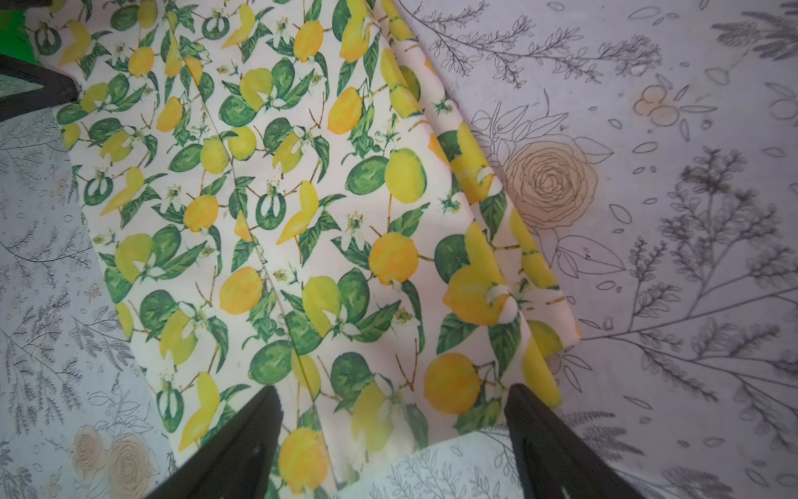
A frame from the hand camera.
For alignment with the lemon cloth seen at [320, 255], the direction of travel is left.
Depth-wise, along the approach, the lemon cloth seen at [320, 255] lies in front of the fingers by 0.068 meters.
